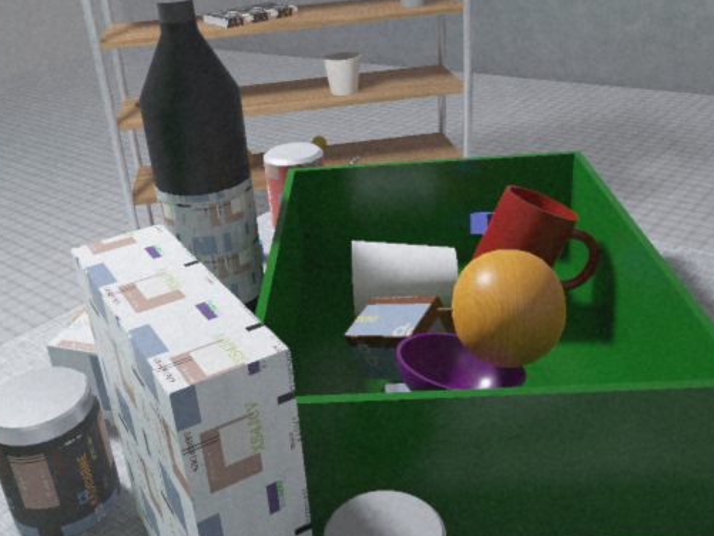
(1) Estimate the real-world distance between the box at pixel (x=392, y=330) and pixel (x=376, y=512). [cm]
Solution: Close to 22.9 centimeters.
(2) What's the distance between the cup at pixel (x=402, y=272) and pixel (x=376, y=148)? [cm]
Solution: Best guess: 130.7 centimeters.
(3) Tell me which of the box at pixel (x=392, y=330) and pixel (x=12, y=482) is more distant from the lens.
Solution: The box at pixel (x=392, y=330) is the more distant one.
